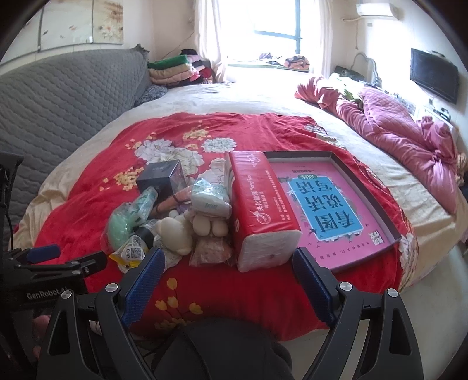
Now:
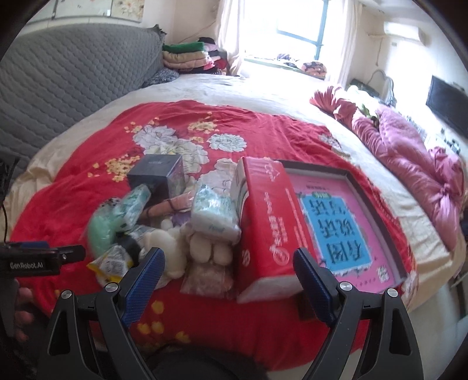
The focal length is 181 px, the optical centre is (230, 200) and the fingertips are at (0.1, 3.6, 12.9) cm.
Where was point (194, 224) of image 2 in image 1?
[194, 206]
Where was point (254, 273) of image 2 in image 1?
[243, 234]
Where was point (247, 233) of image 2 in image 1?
[236, 207]
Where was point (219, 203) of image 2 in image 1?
[212, 188]
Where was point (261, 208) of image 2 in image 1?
[245, 187]
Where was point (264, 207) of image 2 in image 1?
[248, 186]
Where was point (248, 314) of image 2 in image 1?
[249, 281]
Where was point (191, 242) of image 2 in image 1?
[194, 221]
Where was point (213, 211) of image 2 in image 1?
[207, 193]
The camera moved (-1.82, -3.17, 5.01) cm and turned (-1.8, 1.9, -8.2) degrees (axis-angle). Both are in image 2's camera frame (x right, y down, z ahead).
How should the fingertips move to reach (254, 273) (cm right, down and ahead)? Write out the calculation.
Same point in image 1: (243, 234)
Lens distortion: too large to triangulate
Depth ≈ 14.6 cm
Right of the camera ≈ 2.1 cm
Down from the camera ≈ 6.4 cm
From the fingertips = (right, down, depth) − fingertips = (2.1, 6.4, 14.6) − (0.1, 3.6, 12.9) = (2.0, 2.8, 1.7) cm
Between the fingers? no
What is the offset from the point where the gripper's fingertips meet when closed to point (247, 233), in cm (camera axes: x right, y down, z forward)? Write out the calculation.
Same point in image 1: (236, 207)
Lens distortion: small
Corrected for the turn = (236, 207) rotated by (1.8, -1.9, 8.2) degrees = (229, 202)
Shift in y = 202 − 233 = -31 px
Pixels from centre = 202 − 200 = 2 px
Depth = (focal length × move down − pixels from centre × move ahead) ÷ shift = (181 × (-3.17) − 2 × 5.01) ÷ (-31) = (-573.77 − 10.02) ÷ (-31) = -583.79 ÷ (-31) = 18.8 cm
Right of the camera = (x − centre x) × depth ÷ focal length = (247 − 230) × 18.8 ÷ 181 = 1.8 cm
Down from the camera = (y − centre y) × depth ÷ focal length = (233 − 200) × 18.8 ÷ 181 = 3.4 cm
From the fingertips = (right, down, depth) − fingertips = (1.8, 3.4, 18.8) − (0.1, 3.6, 12.9) = (1.7, -0.2, 5.9) cm
Between the fingers? no
